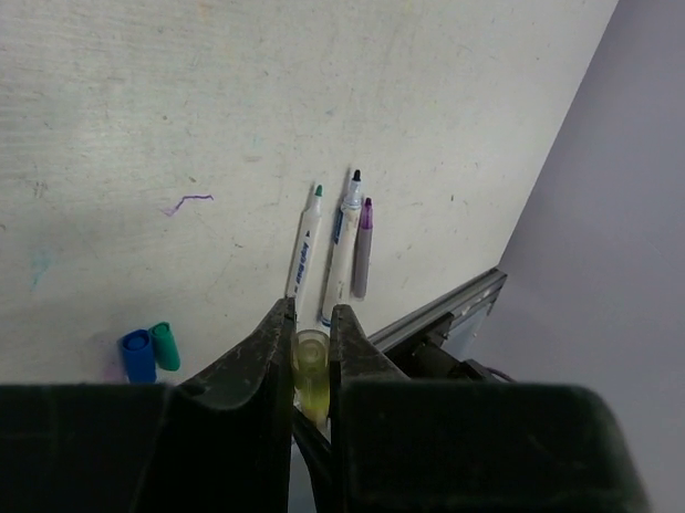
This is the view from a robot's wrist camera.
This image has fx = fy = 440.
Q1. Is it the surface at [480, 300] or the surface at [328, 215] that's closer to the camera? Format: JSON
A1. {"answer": "surface at [328, 215]"}

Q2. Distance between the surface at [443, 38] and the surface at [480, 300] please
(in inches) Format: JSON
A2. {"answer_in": 20.6}

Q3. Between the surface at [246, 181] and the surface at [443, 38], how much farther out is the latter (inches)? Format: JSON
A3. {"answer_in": 2.8}

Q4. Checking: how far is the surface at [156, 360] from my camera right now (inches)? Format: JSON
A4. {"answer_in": 9.8}

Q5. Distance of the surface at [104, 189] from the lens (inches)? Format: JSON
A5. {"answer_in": 7.2}

